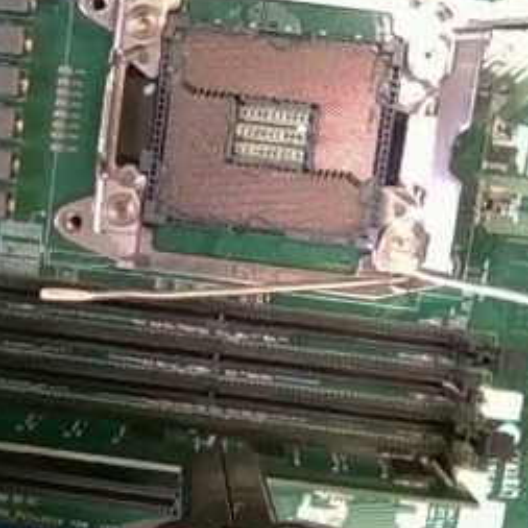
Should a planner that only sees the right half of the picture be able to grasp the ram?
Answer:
No.
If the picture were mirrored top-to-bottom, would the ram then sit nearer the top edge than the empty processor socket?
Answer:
Yes.
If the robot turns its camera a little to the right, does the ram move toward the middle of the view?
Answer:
No.
